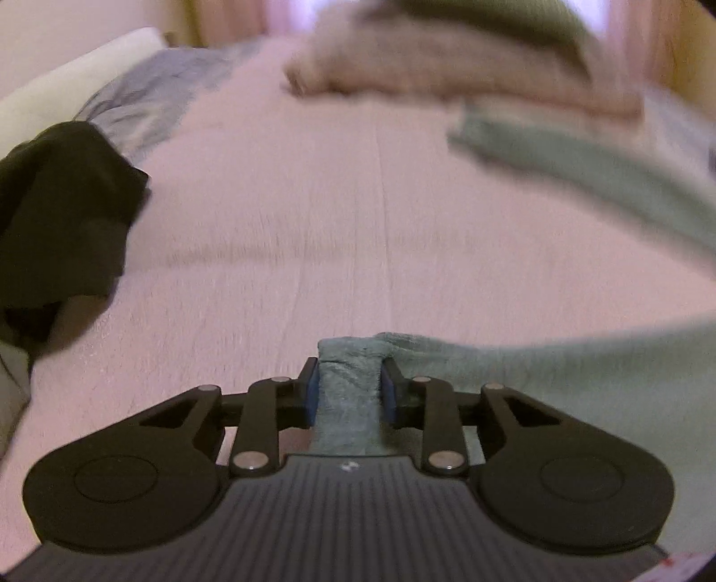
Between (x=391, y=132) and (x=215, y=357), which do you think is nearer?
(x=215, y=357)

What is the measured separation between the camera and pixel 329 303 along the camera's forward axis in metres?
0.224

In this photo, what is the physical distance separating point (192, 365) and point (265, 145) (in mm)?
297

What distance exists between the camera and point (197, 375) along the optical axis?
188mm

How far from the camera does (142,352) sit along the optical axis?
199 millimetres

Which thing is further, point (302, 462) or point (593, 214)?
point (593, 214)

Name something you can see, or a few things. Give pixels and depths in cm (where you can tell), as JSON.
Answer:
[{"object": "dark garment", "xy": [58, 211]}, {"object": "beige blanket", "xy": [448, 72], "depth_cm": 43.0}, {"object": "pink bedspread", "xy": [336, 224], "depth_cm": 27.5}]

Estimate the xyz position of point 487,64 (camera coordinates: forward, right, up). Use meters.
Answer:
(0.417, 0.217, 0.372)

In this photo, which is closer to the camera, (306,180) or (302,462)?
(302,462)

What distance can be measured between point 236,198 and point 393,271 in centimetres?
18.0

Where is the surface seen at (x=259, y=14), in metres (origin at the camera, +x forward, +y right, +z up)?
(1.050, -0.429, 1.243)

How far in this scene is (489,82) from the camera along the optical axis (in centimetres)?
42.4

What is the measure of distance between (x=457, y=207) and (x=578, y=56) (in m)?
0.491

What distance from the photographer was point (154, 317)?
0.220m

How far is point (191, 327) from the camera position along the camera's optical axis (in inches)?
8.35

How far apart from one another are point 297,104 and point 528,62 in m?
0.400

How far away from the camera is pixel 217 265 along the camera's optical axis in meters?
0.251

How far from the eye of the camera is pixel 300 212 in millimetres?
287
